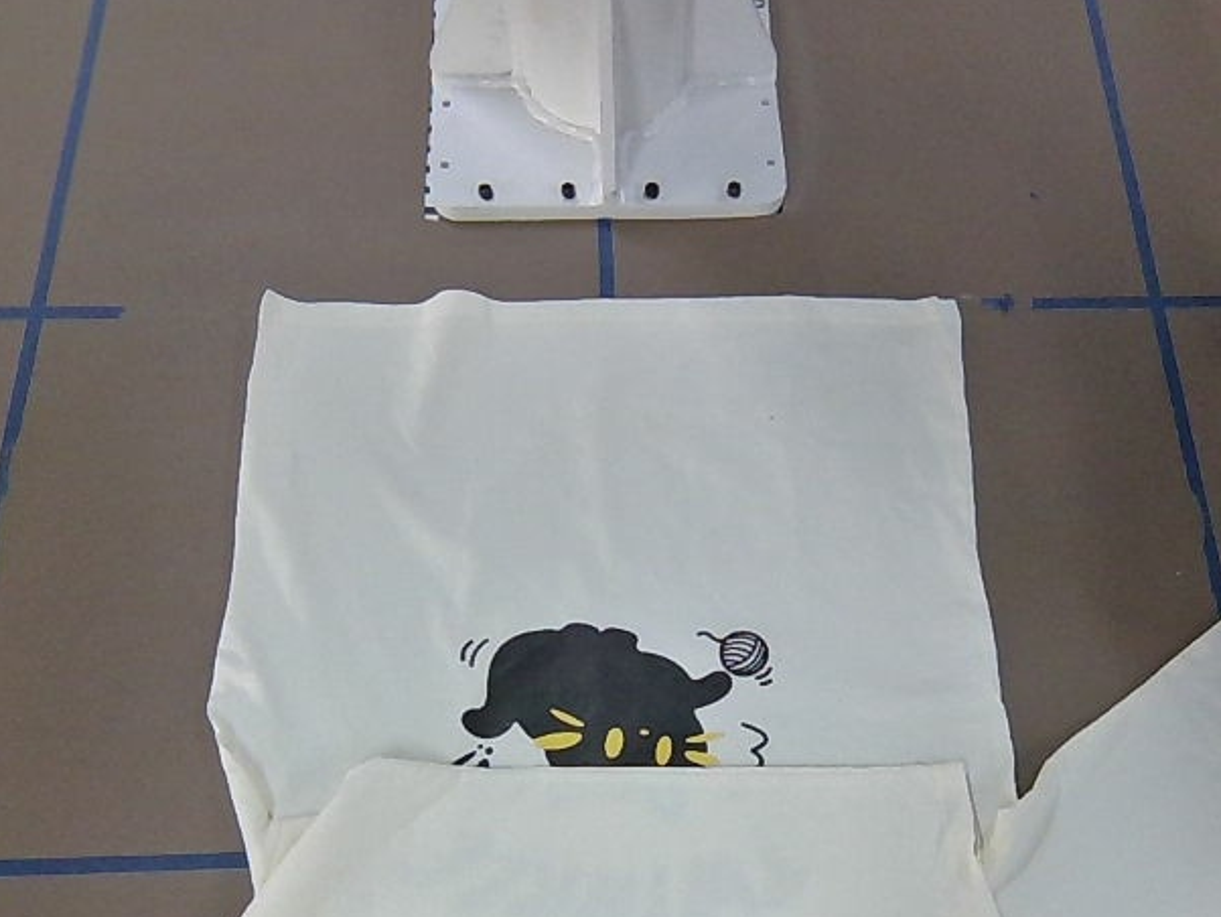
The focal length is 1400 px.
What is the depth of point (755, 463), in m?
0.947
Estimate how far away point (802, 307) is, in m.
1.001
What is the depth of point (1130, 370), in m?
0.999
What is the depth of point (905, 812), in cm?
84.7
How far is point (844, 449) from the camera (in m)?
0.960
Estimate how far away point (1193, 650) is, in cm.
89.8
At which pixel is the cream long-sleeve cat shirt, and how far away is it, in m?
(674, 913), 0.812 m
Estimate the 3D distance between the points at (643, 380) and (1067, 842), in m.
0.422
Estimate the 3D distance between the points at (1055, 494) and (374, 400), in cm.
47.0
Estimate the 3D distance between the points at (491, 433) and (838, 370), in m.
0.246
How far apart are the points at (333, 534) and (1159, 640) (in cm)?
54.1
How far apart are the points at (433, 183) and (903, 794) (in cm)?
56.5
